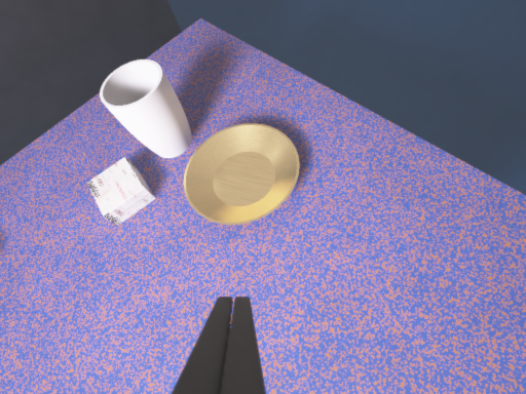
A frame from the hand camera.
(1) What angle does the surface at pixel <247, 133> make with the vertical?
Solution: 55°
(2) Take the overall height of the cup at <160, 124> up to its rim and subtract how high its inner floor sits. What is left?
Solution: 11.3 cm
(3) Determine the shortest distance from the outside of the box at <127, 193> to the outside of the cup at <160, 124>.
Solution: 3.1 cm
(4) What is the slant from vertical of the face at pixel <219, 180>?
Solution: 90°
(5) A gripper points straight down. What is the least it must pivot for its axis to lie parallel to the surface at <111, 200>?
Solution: 90°
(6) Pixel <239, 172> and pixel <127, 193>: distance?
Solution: 14.7 cm
